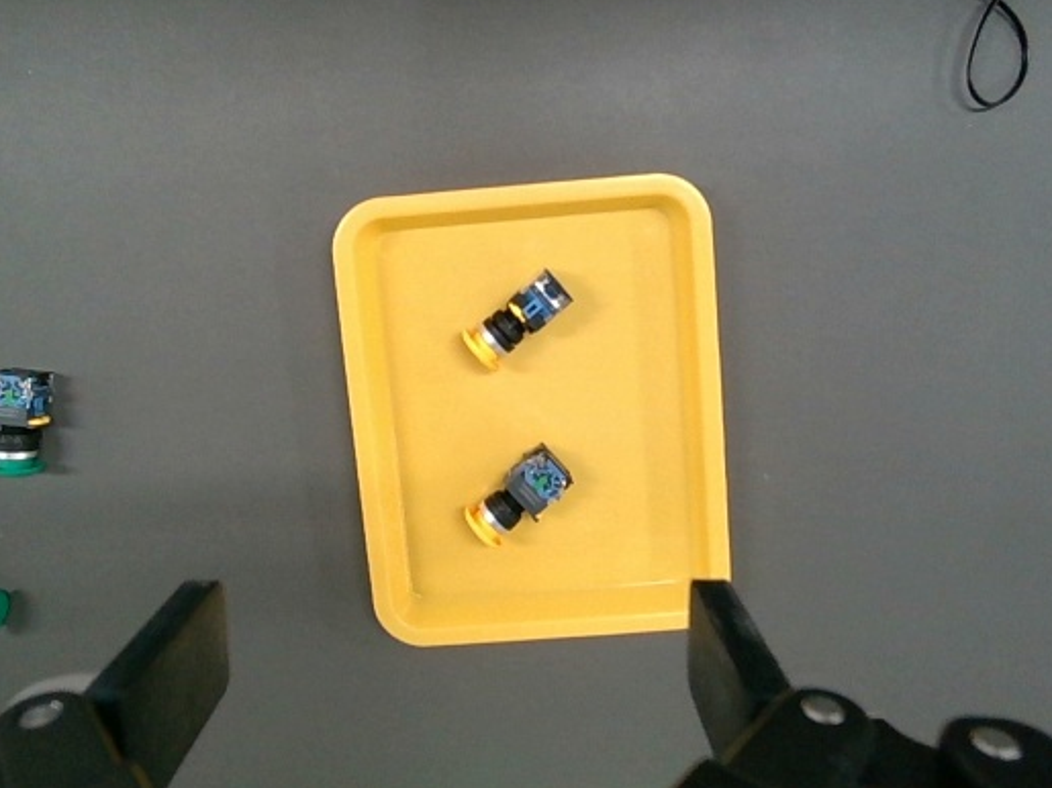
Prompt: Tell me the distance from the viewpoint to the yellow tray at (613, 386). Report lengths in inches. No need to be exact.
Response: Around 23 in.

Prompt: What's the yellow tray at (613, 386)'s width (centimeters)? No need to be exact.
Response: That'd be about 26 cm.

